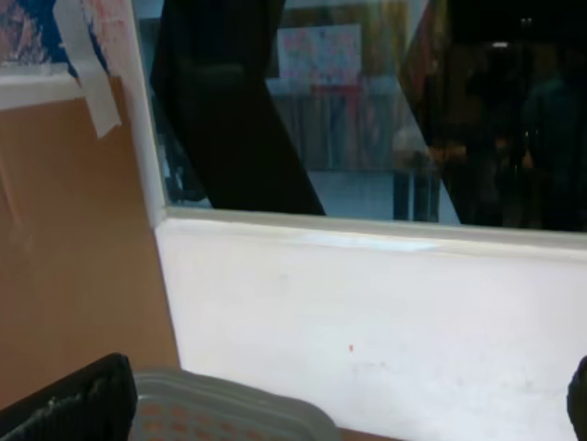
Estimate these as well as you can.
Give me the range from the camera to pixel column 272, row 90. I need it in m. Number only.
0.702

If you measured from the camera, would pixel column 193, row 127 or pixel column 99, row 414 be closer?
pixel column 99, row 414

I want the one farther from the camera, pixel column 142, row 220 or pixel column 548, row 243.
pixel column 142, row 220

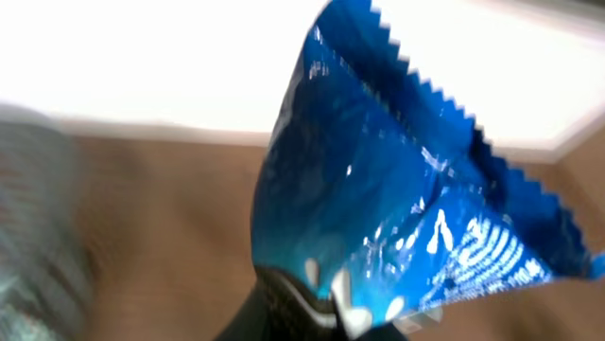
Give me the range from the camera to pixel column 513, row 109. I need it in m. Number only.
0.750

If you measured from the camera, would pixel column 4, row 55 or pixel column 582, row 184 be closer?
pixel column 4, row 55

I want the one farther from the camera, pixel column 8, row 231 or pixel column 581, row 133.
pixel column 581, row 133

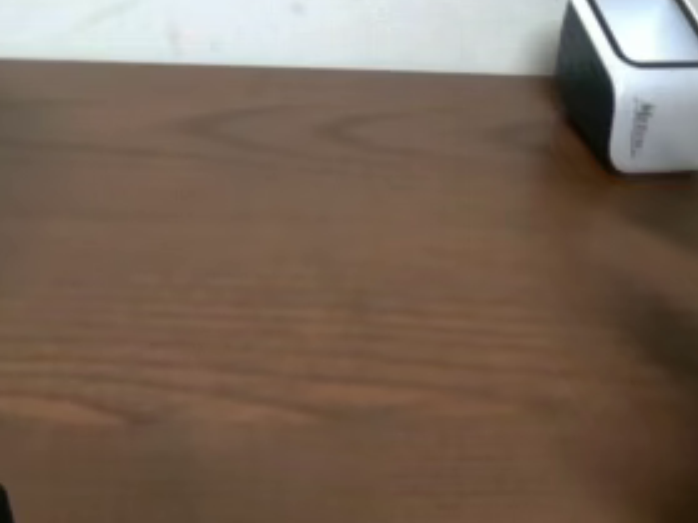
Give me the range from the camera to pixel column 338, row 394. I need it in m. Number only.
0.338

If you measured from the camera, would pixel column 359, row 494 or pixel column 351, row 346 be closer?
pixel column 359, row 494

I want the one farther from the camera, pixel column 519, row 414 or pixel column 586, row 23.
pixel column 586, row 23

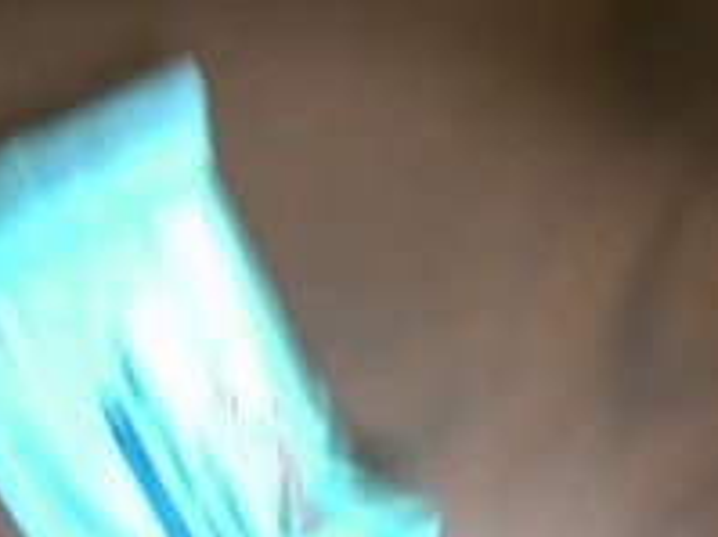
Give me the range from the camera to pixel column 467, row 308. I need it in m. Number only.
0.309

